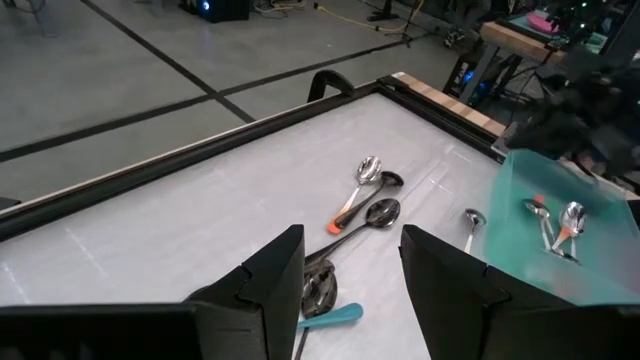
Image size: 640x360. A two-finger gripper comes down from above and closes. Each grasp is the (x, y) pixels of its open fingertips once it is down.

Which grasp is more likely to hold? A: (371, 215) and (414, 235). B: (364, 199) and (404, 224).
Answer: B

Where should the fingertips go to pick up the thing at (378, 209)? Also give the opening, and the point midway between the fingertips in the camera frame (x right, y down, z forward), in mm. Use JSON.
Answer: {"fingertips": [[361, 205], [402, 224]], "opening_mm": 62, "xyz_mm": [82, 45, 453]}

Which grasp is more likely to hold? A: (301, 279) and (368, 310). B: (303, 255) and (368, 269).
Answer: A

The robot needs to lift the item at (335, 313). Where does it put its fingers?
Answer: [[298, 287], [369, 300]]

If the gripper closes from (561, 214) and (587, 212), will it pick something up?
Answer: No

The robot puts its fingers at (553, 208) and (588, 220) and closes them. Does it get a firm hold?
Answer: Yes

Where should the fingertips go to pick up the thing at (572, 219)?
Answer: [[551, 207], [592, 231]]

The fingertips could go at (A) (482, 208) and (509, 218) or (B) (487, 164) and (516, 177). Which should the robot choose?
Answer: A

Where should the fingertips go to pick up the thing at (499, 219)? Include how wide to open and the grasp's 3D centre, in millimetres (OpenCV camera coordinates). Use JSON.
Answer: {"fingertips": [[479, 204], [513, 211]], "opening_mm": 58, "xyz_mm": [266, 38, 496]}

